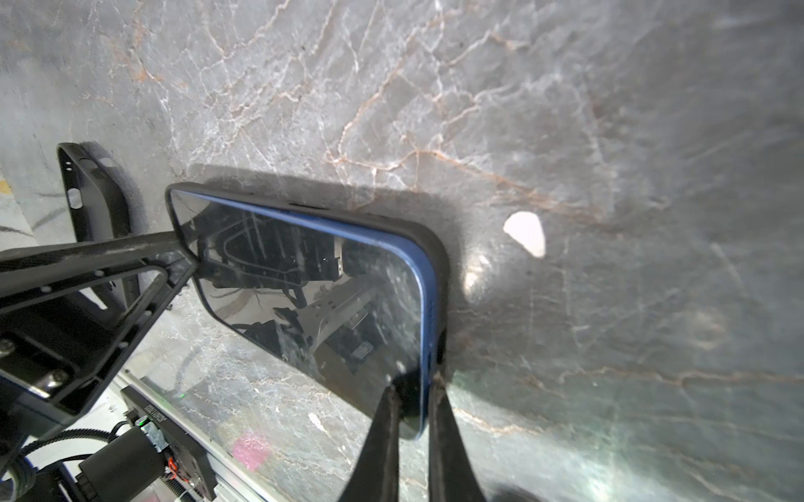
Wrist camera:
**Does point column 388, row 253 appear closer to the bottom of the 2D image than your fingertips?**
No.

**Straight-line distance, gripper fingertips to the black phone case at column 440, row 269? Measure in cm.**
4.5 centimetres.

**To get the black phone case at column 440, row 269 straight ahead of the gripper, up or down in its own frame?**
Up.

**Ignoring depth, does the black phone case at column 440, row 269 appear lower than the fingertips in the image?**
No.

